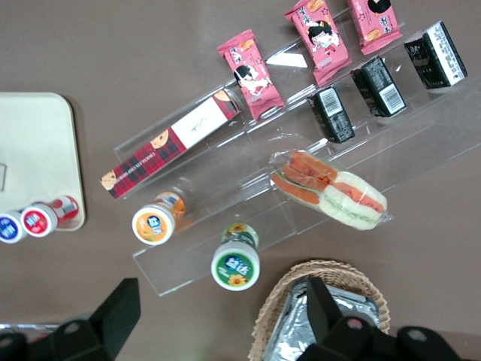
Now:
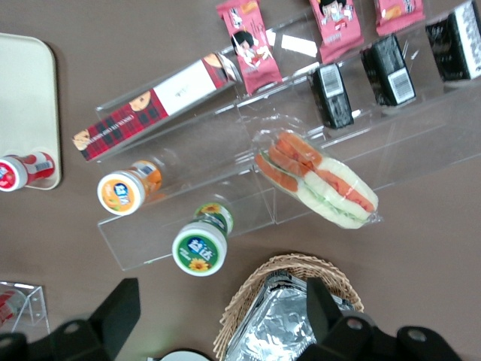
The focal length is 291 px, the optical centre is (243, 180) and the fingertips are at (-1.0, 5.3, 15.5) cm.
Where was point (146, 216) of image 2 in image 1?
[176, 243]
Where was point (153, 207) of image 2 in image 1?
[183, 233]
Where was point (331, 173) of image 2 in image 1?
[346, 184]
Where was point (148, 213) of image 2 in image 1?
[178, 239]
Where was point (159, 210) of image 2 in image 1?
[188, 236]
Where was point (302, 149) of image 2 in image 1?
[317, 166]
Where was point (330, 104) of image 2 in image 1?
[332, 122]
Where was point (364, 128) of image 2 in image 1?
[365, 138]
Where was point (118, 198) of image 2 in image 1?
[152, 230]
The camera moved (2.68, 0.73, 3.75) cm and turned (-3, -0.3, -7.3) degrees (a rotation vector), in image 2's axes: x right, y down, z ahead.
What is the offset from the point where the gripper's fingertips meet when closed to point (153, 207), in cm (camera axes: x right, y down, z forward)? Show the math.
Match in image 1: (183, 233)
Lens distortion: small
With the camera's turn undone = (183, 233) rotated by (3, 0.3, 7.3) degrees = (180, 210)
Parallax in x = 180 − 153 = 27 px
Pixels from centre = 180 − 243 = -63 px
Depth = (focal length × move right − pixels from centre × move ahead) ÷ parallax = (291 × 2.68 − (-63) × 3.75) ÷ 27 = (779.88 − (-236.25)) ÷ 27 = 1016.13 ÷ 27 = 37.6 cm
Right of the camera ≈ -11.7 cm
Down from the camera ≈ 3.4 cm
Offset = (right, down, depth) − fingertips = (-11.7, 3.4, 37.6) − (-1.0, 5.3, 15.5) = (-10.7, -1.9, 22.1) cm
Between the fingers? no
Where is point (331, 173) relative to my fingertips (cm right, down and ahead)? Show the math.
Match in image 1: (346, 184)
Lens distortion: small
With the camera's turn undone = (346, 184) rotated by (3, 0.3, 7.3) degrees = (347, 182)
Parallax in x = 347 − 331 = 16 px
Pixels from centre = 347 − 243 = 104 px
Depth = (focal length × move right − pixels from centre × move ahead) ÷ parallax = (291 × 2.68 − 104 × 3.75) ÷ 16 = (779.88 − 390) ÷ 16 = 389.88 ÷ 16 = 24.4 cm
Right of the camera = (x − centre x) × depth ÷ focal length = (331 − 243) × 24.4 ÷ 291 = 7.4 cm
Down from the camera = (y − centre y) × depth ÷ focal length = (173 − 180) × 24.4 ÷ 291 = -0.6 cm
Offset = (right, down, depth) − fingertips = (7.4, -0.6, 24.4) − (-1.0, 5.3, 15.5) = (8.4, -5.9, 8.9) cm
Between the fingers? no
